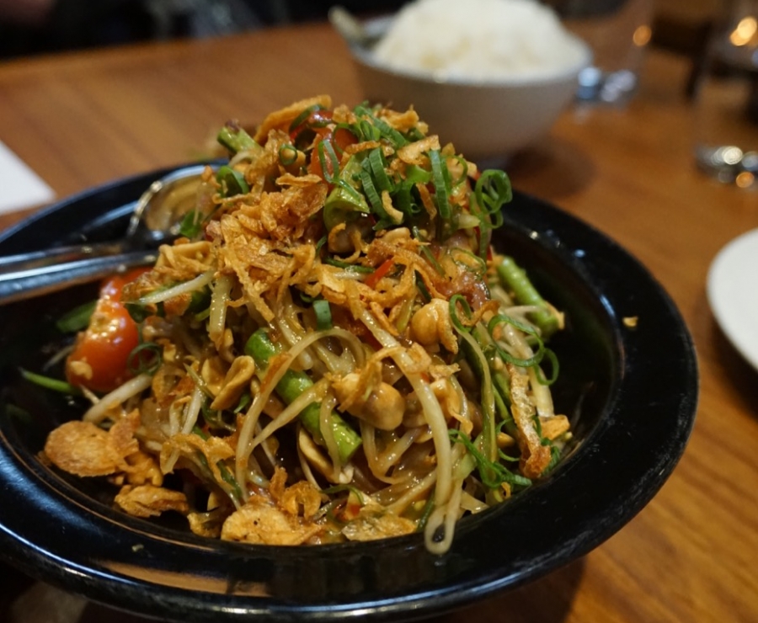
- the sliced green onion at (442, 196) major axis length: 2.7 cm
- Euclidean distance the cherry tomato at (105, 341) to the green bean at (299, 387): 8.2 cm
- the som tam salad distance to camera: 31.5 cm
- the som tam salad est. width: 14.9 cm
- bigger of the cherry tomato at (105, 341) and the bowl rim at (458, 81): the bowl rim
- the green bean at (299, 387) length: 4.4 cm
